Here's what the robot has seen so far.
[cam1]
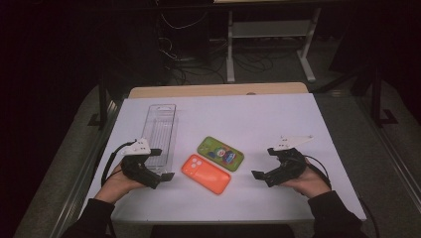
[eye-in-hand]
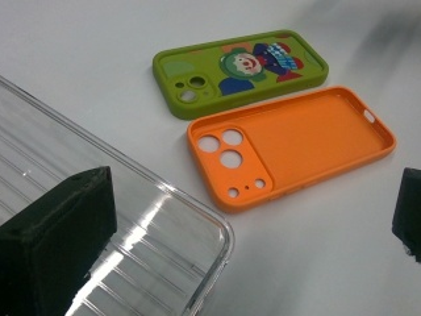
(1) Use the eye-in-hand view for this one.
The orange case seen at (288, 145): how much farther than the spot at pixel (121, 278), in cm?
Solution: 5.6 centimetres
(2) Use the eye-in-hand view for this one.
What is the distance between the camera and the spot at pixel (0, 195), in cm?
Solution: 18.5 centimetres
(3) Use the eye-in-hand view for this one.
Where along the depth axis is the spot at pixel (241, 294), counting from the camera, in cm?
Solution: 15.7 centimetres
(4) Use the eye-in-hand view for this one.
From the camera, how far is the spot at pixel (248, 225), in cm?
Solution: 18.0 centimetres
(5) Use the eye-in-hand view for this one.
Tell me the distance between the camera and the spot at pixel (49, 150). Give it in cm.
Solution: 20.6 centimetres
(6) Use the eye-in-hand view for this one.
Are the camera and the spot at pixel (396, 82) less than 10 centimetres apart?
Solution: nope
